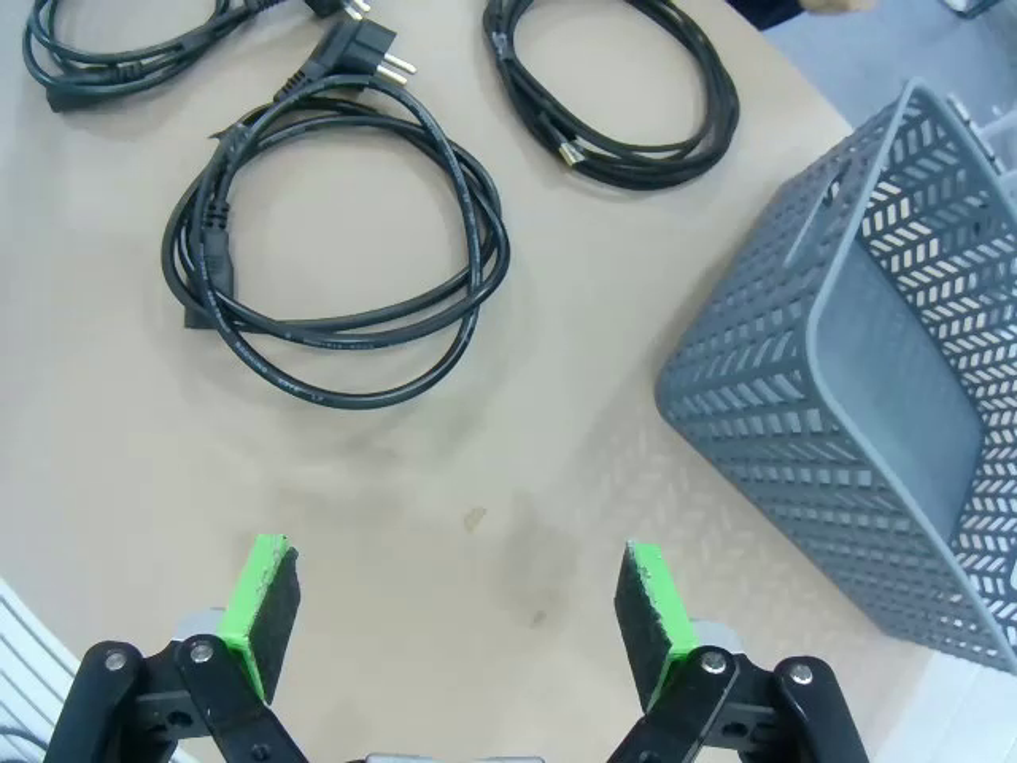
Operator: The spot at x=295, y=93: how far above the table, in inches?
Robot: 1.1 in
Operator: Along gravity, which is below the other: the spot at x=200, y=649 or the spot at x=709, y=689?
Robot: the spot at x=200, y=649
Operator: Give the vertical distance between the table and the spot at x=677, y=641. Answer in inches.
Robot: 6.9 in
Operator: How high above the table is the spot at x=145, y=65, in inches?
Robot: 0.7 in
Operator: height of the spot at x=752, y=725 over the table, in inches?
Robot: 7.4 in
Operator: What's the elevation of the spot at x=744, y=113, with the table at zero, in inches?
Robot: 0.0 in
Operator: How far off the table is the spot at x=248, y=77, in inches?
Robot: 0.0 in
